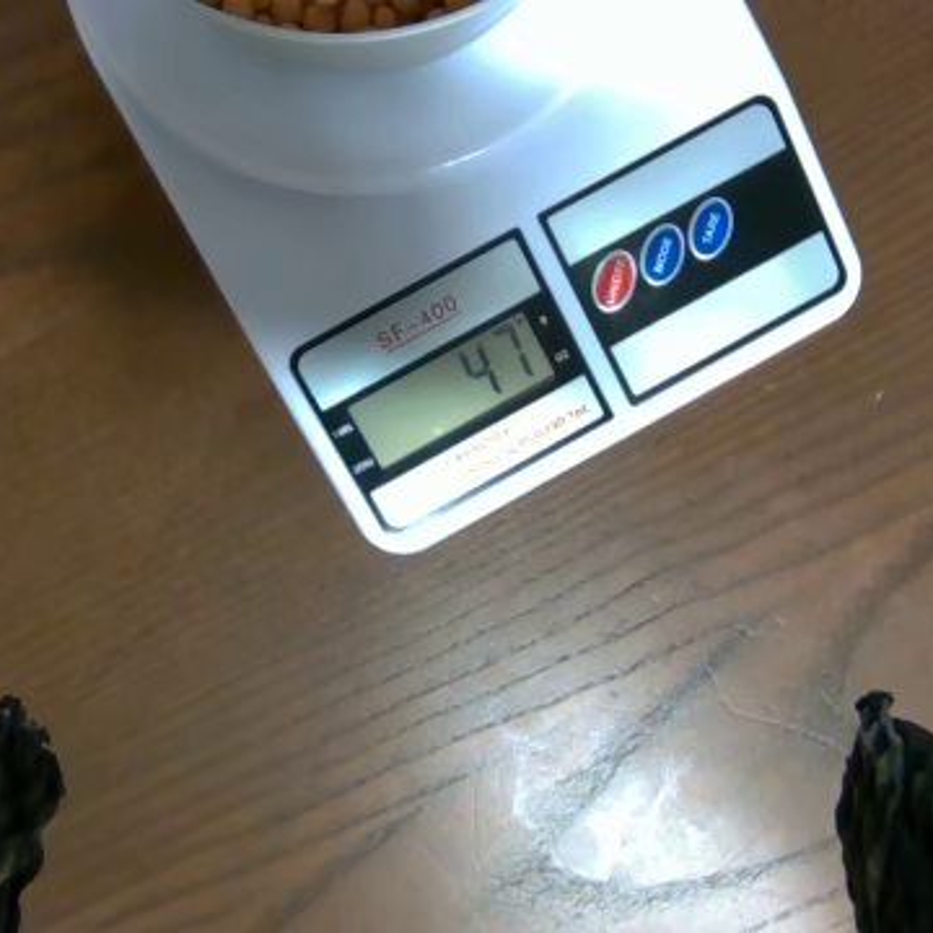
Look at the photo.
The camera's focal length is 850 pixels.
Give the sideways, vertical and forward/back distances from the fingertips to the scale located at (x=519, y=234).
right: 1.7 cm; up: 3.2 cm; forward: 14.7 cm
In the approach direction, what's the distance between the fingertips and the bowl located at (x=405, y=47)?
approx. 12.3 cm
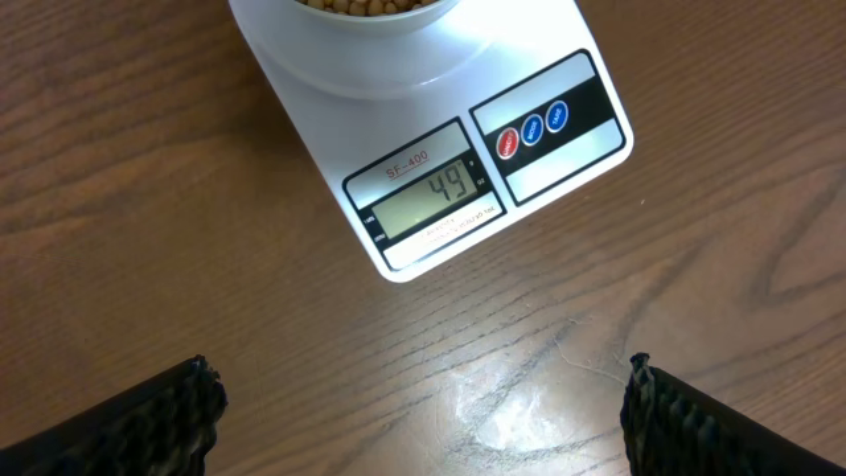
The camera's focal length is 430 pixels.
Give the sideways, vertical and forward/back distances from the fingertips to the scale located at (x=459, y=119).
right: 1.7 cm; up: 3.2 cm; forward: 14.7 cm
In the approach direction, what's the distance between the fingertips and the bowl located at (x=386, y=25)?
approx. 12.2 cm
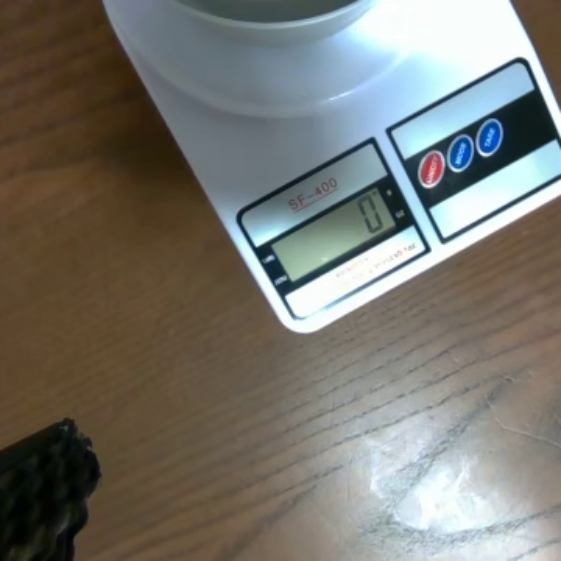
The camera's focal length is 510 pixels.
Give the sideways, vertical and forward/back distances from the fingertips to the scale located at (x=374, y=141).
right: 1.7 cm; up: 3.1 cm; forward: 14.8 cm
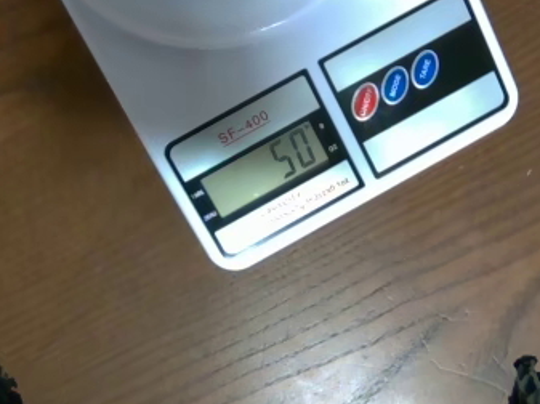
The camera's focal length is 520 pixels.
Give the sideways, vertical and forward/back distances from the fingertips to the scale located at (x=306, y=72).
right: 1.7 cm; up: 3.2 cm; forward: 14.7 cm
